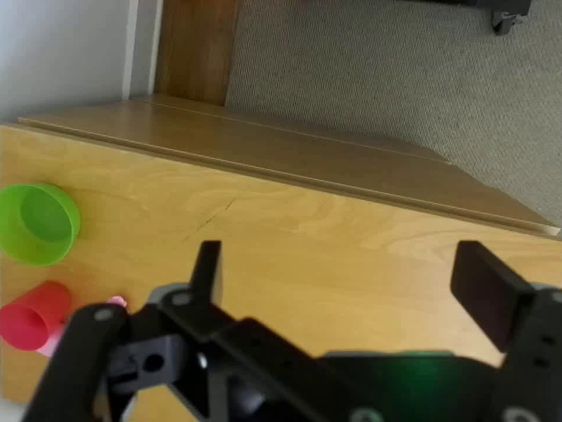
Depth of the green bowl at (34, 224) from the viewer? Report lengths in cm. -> 61.7
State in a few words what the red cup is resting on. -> the wooden tabletop
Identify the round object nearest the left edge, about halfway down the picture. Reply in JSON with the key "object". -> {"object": "green cup"}
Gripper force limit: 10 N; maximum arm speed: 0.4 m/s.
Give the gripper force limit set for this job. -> 10 N
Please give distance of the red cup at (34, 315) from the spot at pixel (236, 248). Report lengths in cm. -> 31.4
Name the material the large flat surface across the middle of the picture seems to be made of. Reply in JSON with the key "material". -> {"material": "wood"}
